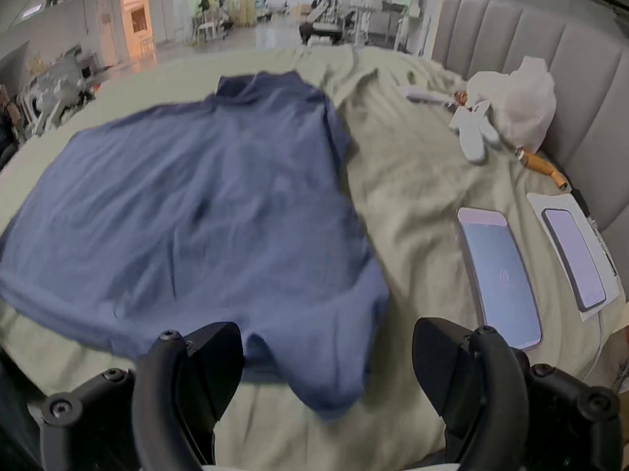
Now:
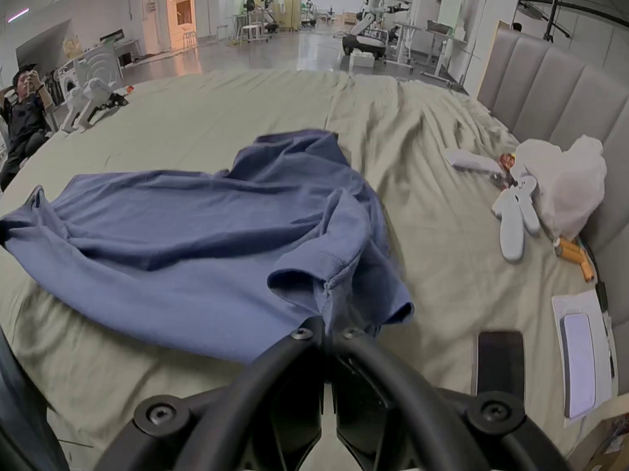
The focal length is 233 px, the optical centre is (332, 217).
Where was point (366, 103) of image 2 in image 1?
[322, 63]
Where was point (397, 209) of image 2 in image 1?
[357, 125]
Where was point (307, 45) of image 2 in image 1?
[264, 38]
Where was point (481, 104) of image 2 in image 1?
[435, 61]
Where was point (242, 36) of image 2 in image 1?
[199, 36]
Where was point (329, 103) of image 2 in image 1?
[287, 65]
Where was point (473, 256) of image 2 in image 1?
[436, 156]
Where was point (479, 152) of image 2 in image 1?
[432, 89]
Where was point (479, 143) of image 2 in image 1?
[433, 84]
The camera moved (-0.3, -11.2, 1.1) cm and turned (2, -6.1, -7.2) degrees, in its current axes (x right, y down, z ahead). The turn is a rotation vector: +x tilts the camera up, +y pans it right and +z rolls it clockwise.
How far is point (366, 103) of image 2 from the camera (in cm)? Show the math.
In image 1: (322, 63)
Lens distortion: too large to triangulate
Estimated depth ≈ 57.9 cm
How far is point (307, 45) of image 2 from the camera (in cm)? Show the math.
In image 1: (264, 38)
Lens distortion: too large to triangulate
Estimated depth ≈ 382.0 cm
